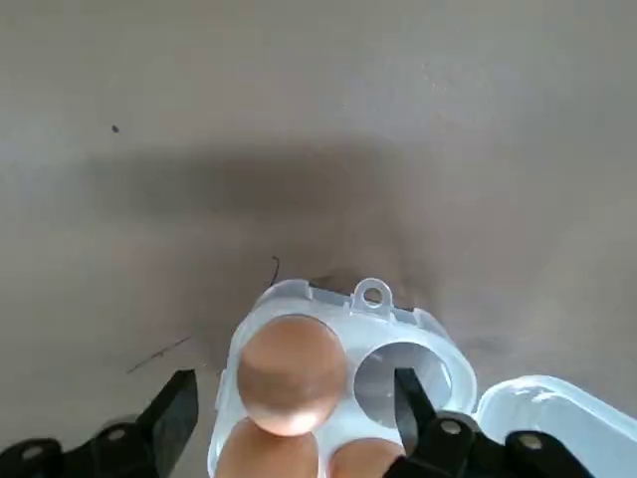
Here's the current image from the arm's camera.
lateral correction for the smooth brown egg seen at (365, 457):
2.8 cm to the right
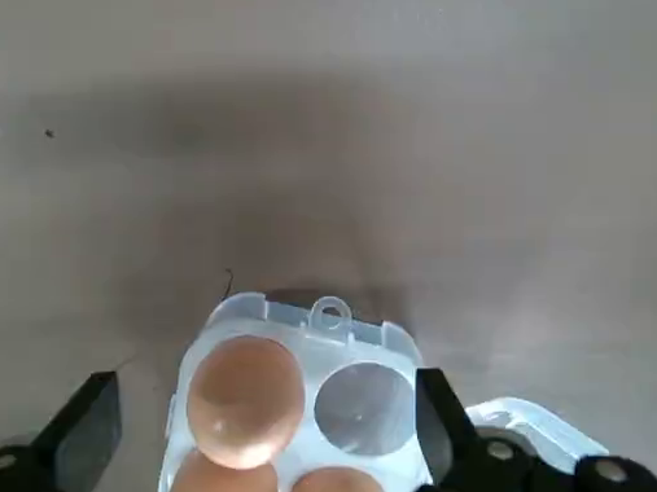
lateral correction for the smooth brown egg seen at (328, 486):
2.0 cm to the right
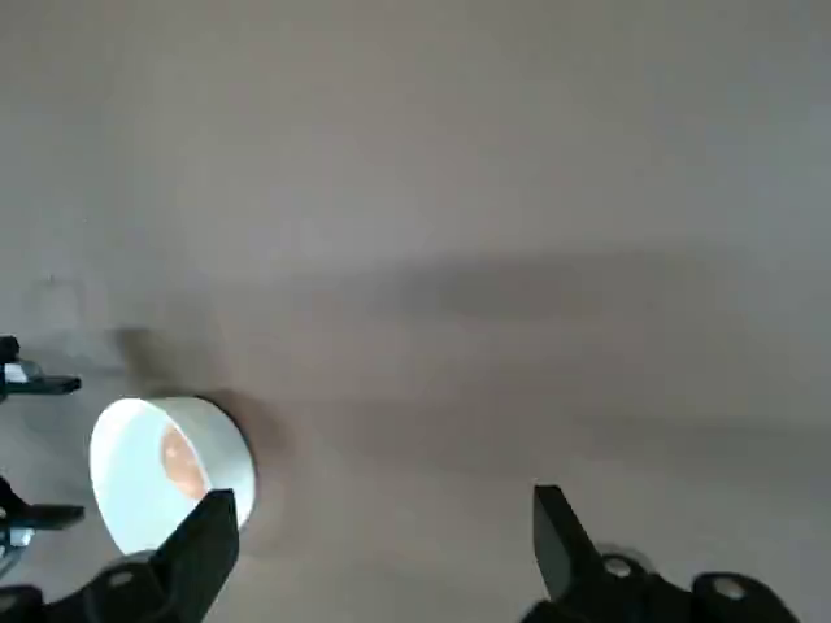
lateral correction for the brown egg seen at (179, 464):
17.0 cm to the left
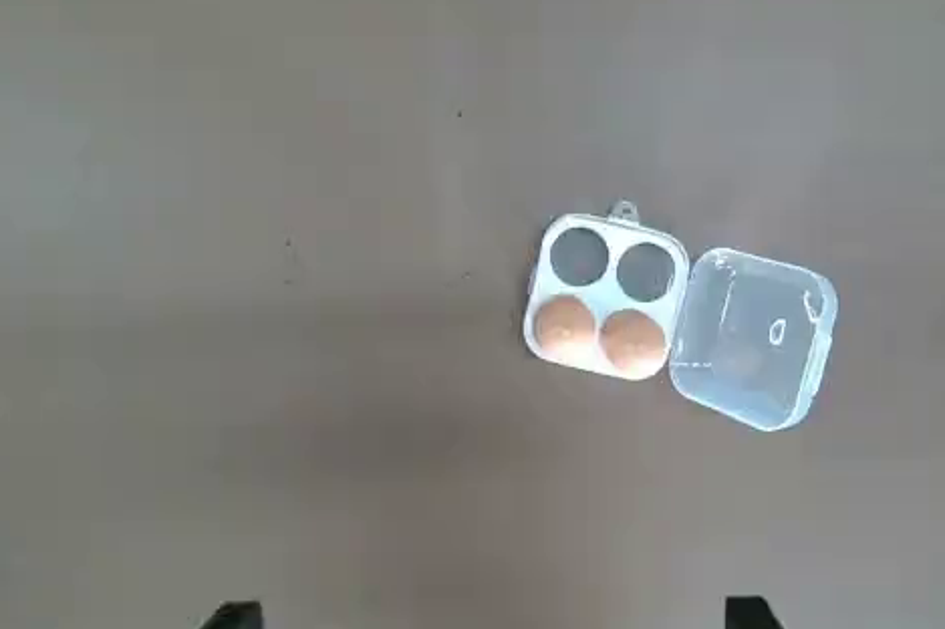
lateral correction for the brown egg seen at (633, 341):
6.7 cm to the right
